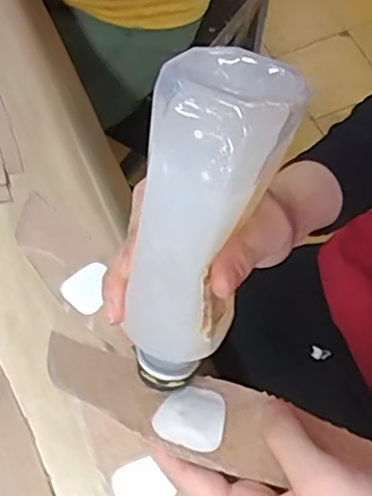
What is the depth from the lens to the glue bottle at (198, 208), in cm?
25.4
